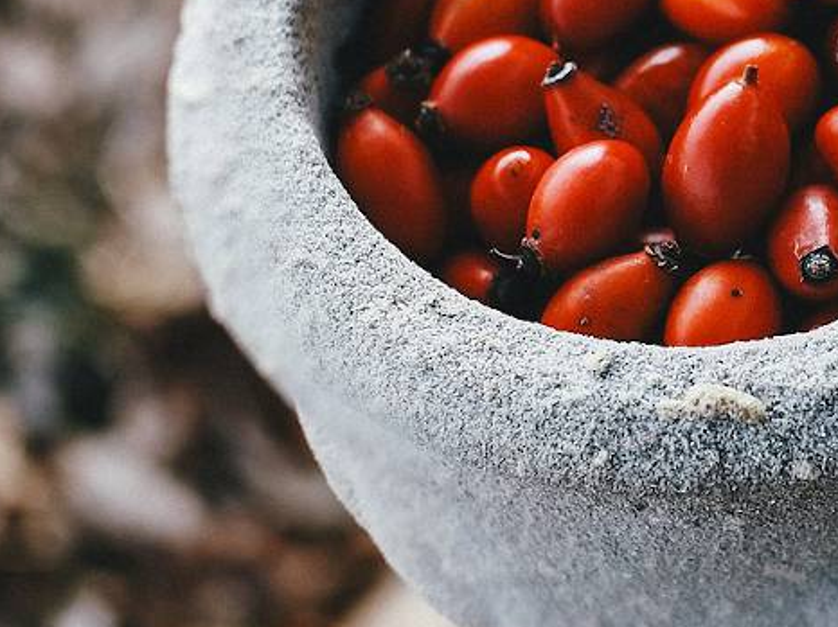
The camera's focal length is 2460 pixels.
How long is the red rose hip @ (727, 167) at its longest point? In inches, please. Just the number.
=> 0.8
Determine the distance from the red rose hip @ (727, 167) to the pot rim @ (748, 381). In inches, please. Just the number.
=> 1.1
Estimate the red rose hip @ (727, 167)'s real width, not how big it looks in the image. In inches, please. Just the number.
=> 0.5
